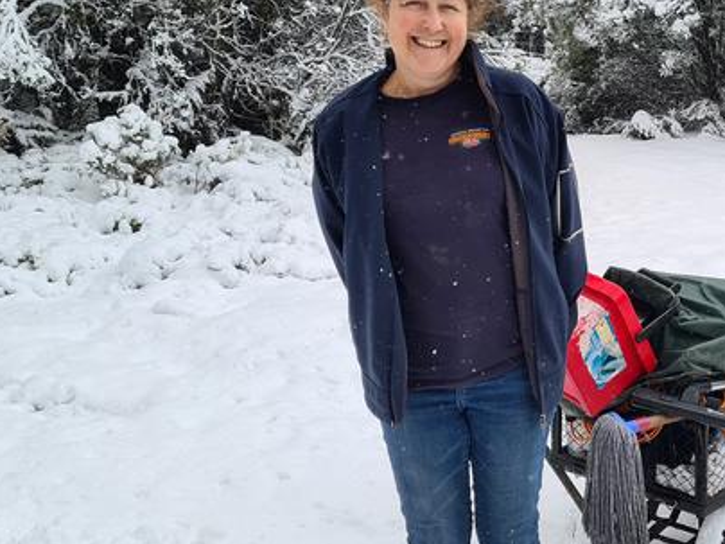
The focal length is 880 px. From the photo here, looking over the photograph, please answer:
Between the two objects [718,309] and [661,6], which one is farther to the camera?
[661,6]

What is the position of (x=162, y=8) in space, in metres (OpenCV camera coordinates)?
(-2.08, -2.75, 9.05)

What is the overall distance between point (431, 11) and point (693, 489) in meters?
1.85

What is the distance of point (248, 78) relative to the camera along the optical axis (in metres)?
9.51

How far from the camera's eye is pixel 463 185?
2077 mm

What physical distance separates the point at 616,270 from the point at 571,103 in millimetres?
13246

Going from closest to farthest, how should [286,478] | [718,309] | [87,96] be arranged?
[718,309] < [286,478] < [87,96]

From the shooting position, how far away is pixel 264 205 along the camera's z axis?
7566 millimetres

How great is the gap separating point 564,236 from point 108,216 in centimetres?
568

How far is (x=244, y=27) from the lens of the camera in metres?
10.1

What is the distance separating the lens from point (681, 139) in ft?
42.5

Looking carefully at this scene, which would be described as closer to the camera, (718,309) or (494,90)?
(494,90)

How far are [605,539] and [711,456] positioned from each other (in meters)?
0.50

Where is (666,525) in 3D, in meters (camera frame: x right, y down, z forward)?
(1.06, 0.88, 3.08)

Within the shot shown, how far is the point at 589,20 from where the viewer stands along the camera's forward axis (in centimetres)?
1431

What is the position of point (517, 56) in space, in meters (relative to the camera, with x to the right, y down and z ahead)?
(2.03, -2.81, 11.33)

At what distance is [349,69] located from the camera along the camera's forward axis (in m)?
9.60

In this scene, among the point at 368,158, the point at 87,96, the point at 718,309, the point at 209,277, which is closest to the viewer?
the point at 368,158

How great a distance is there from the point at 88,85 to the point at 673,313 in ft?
26.6

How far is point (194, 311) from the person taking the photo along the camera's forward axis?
5.87m

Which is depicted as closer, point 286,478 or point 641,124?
point 286,478

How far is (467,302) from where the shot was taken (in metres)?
2.14

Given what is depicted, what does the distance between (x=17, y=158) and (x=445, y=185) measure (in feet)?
26.2
